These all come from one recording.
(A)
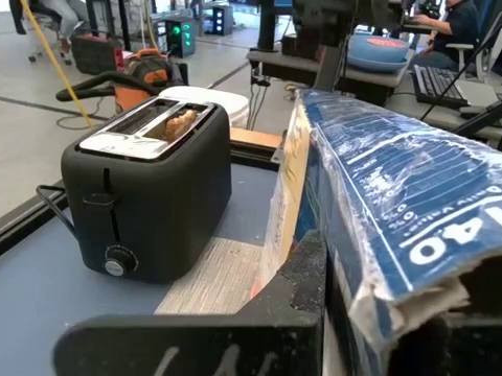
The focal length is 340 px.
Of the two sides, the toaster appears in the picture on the left.
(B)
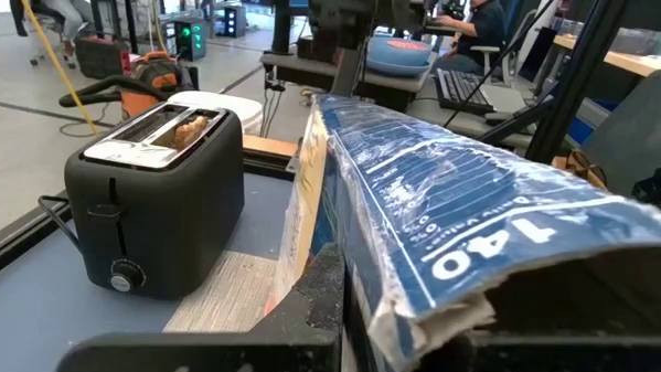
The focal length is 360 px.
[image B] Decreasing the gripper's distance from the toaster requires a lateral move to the left.
